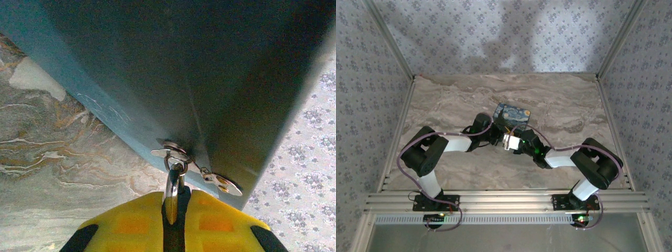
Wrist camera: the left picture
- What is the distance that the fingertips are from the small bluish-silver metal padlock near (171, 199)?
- roughly 0.022 m
